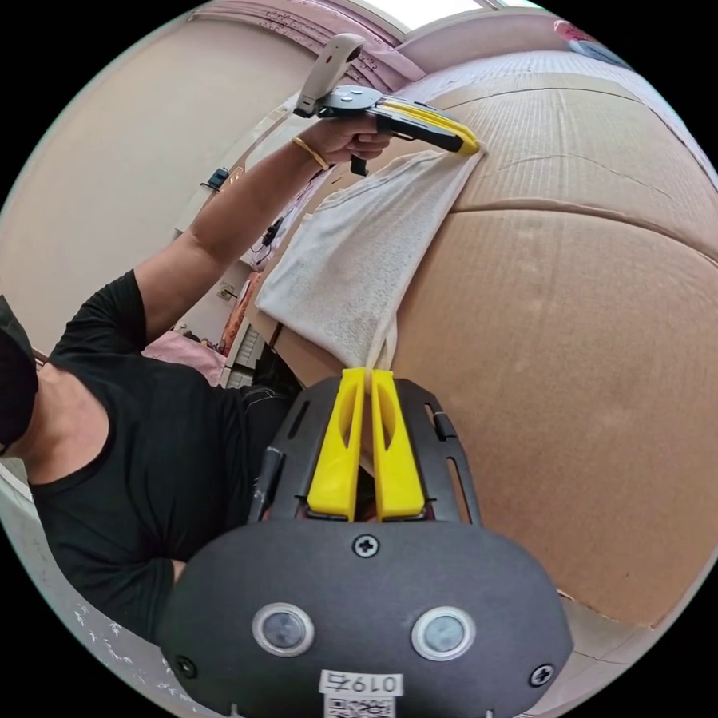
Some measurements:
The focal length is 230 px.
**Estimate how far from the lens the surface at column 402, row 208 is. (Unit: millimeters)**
Its depth is about 352 millimeters.

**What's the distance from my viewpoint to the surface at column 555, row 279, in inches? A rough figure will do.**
Looks like 6 inches.

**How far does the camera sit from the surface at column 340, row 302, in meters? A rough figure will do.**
I'd say 0.38 meters.

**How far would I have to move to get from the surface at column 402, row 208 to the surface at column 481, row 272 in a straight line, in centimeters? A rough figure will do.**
The distance is about 22 centimeters.

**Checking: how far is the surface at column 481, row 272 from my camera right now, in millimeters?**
It's about 221 millimeters away.

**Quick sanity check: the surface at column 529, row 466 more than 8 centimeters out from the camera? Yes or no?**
Yes

